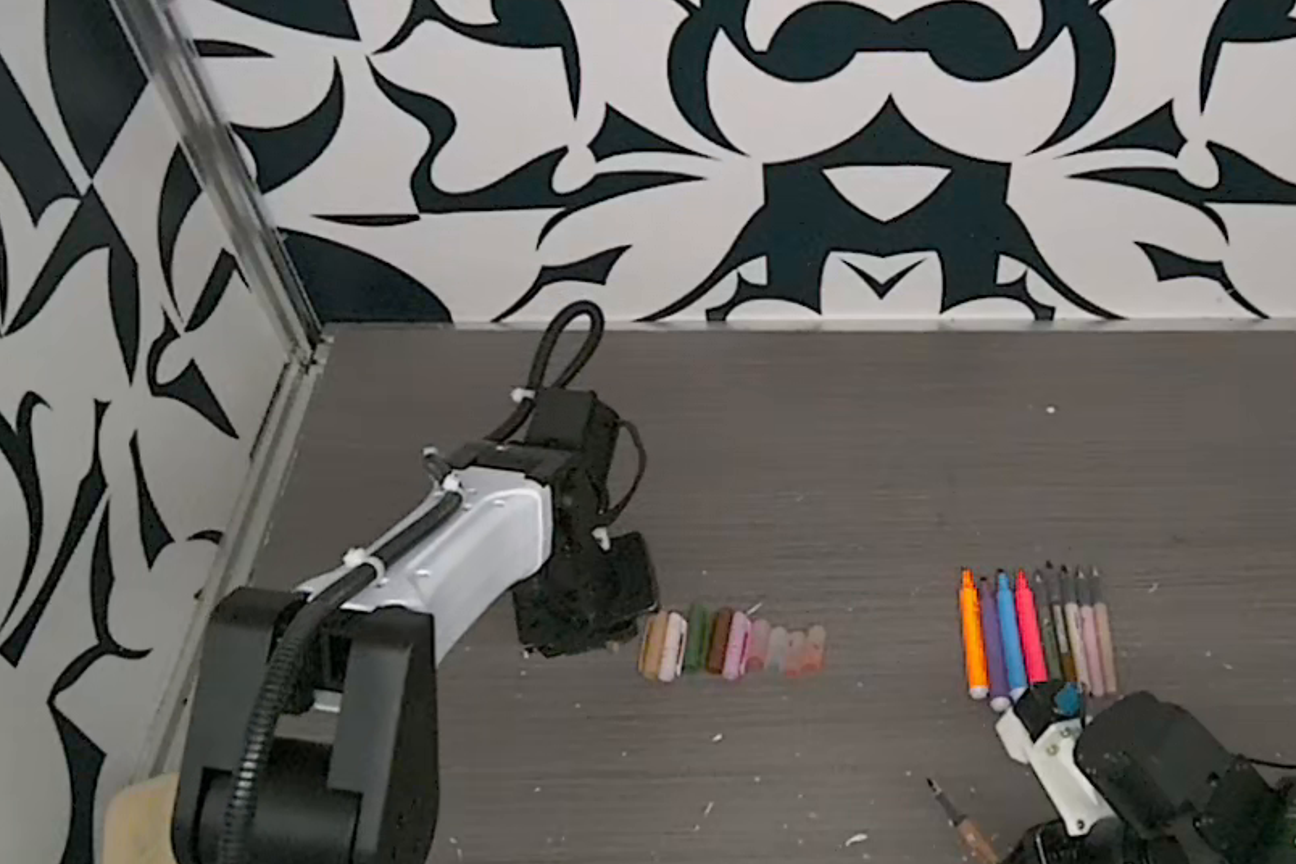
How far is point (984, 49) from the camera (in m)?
1.045
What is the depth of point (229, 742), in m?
0.510
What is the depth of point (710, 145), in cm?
112.2
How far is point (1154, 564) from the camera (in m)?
1.050
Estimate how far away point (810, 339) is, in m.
1.259
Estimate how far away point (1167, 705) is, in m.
0.626
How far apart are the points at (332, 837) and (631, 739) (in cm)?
47.4
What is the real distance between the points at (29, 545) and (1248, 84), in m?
1.036
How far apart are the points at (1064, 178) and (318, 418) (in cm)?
76.5
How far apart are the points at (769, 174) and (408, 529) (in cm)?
63.3
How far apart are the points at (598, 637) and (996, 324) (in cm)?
58.2
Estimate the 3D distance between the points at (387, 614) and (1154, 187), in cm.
87.4
